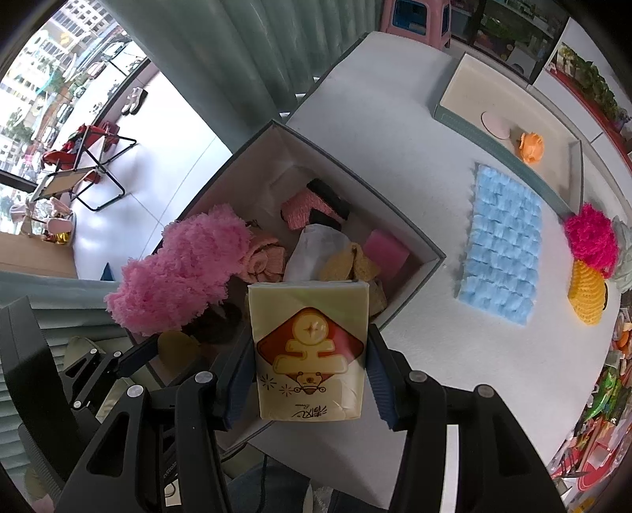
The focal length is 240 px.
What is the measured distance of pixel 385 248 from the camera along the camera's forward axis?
221 millimetres

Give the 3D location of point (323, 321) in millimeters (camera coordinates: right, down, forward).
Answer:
(6, 22, 100)

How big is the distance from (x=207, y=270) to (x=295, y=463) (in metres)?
0.286

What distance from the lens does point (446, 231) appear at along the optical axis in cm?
25.8

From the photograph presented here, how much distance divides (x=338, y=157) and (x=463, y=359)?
30.0 centimetres

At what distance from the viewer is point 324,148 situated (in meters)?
0.293

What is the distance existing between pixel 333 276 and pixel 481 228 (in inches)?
8.08

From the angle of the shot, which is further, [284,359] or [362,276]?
[362,276]

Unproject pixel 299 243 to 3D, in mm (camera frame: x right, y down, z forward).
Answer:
(-10, -25, 234)

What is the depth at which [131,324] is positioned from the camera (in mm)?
167

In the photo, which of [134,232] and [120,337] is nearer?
[120,337]

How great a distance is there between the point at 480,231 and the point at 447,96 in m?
0.225

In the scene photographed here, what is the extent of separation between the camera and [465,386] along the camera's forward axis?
0.234 m

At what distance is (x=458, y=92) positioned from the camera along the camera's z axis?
0.258m

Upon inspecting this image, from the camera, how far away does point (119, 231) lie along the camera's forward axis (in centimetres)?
106.1

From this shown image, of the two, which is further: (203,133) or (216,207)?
(203,133)

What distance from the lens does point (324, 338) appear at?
101 mm
